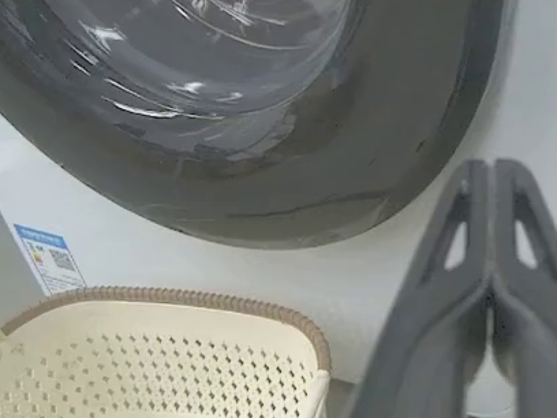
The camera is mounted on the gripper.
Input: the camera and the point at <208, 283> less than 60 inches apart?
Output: Yes
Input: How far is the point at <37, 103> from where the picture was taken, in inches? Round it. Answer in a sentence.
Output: The depth of the point at <37, 103> is 23 inches.
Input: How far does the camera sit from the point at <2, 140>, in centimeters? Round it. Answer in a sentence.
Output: The point at <2, 140> appears at a camera distance of 72 centimeters.
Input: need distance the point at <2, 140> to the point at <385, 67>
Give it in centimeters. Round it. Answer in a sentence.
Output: Measured point to point, the point at <2, 140> and the point at <385, 67> are 46 centimeters apart.
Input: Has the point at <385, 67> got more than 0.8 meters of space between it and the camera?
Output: No
